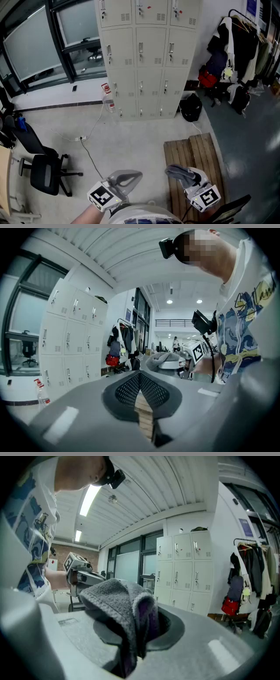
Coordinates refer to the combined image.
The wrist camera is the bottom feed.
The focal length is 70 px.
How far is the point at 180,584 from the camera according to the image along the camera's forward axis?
855 millimetres

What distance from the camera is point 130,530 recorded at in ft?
7.78

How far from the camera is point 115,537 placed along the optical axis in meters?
2.99

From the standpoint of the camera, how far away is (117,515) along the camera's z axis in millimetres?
1771

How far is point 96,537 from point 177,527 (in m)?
3.96

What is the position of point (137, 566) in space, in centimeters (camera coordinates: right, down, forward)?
(-12.7, -6.3, 248.1)

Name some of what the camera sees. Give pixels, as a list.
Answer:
- folded grey cloth [124,609]

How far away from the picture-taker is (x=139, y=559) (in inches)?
90.98

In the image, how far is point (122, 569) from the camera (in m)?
3.01

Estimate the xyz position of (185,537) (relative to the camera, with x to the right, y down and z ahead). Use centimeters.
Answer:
(69.1, -47.1, 86.5)

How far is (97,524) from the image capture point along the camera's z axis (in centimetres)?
209.4

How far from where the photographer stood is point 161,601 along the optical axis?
99.6 centimetres

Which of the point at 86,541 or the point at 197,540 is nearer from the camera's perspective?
the point at 197,540

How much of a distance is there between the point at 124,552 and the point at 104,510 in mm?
2021

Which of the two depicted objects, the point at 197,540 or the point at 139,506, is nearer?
the point at 197,540

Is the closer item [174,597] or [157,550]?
[174,597]

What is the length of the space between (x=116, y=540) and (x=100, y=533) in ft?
3.10

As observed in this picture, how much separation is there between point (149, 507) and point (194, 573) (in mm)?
1996
